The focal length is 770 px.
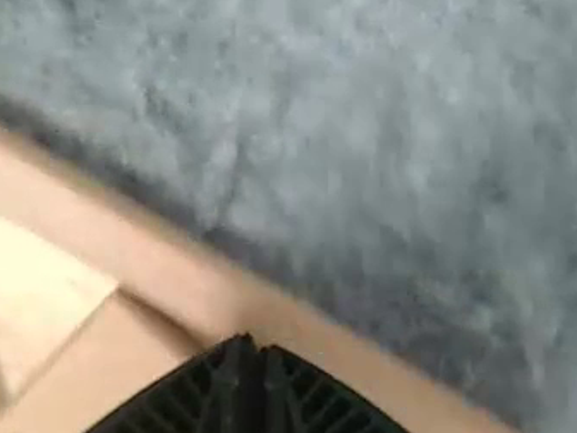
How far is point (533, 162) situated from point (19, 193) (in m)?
0.079

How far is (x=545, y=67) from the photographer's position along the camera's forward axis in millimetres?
118

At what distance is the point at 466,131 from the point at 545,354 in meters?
0.040

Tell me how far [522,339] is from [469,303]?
11 mm

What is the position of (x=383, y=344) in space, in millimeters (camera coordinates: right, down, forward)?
(16, 21, 128)

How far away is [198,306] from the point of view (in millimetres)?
123

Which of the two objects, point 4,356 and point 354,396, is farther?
point 4,356

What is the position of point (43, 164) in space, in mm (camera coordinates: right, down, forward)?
(-37, -8, 120)

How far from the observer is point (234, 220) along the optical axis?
0.125 m

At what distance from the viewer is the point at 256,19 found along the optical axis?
4.63 inches

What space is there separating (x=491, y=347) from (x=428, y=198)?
2.8 cm

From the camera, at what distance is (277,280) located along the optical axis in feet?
0.415

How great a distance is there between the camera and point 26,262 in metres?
0.125

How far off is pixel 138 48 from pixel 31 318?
47 millimetres

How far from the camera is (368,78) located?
0.119m

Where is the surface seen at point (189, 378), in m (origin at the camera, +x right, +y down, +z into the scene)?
(-0.014, 0.023, 0.111)

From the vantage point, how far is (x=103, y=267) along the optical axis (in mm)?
120

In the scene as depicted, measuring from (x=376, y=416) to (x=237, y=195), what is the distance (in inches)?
1.63

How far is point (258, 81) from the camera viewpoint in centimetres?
12.0
